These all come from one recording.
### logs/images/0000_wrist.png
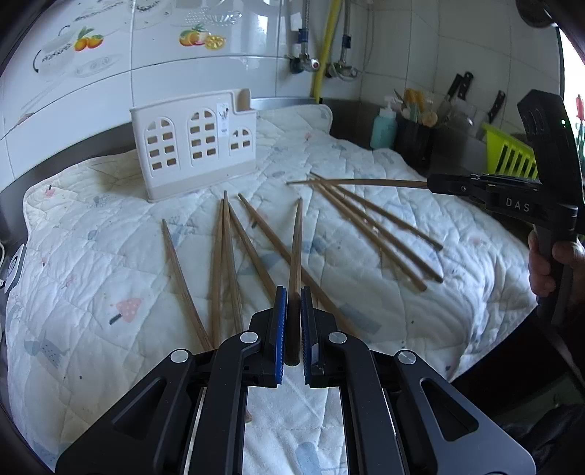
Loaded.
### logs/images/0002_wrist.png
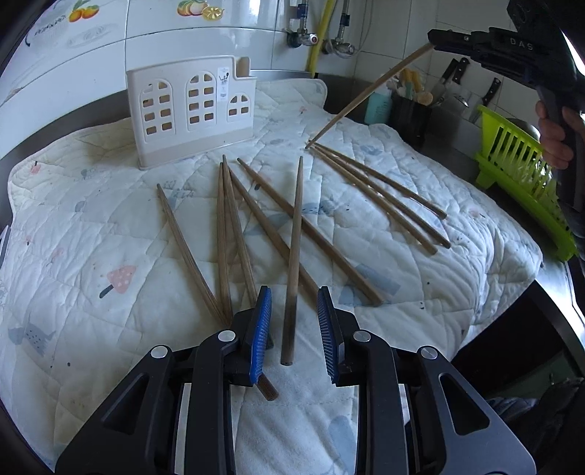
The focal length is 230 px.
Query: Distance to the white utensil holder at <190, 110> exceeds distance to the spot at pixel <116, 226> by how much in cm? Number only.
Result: 7.3
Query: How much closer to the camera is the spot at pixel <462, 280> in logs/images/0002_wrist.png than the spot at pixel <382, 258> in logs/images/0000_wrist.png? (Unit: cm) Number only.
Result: 5.5
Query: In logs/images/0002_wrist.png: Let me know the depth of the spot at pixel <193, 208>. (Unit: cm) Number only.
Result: 19.8
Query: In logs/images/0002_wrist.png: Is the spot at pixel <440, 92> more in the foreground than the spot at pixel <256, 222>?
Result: no
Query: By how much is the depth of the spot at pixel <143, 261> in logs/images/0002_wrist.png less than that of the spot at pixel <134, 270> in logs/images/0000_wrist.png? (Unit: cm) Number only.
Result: 3.6
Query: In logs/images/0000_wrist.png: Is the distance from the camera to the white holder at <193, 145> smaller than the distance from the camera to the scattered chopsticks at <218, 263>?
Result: no
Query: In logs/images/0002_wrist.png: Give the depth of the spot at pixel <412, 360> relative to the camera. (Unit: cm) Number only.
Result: 6.5
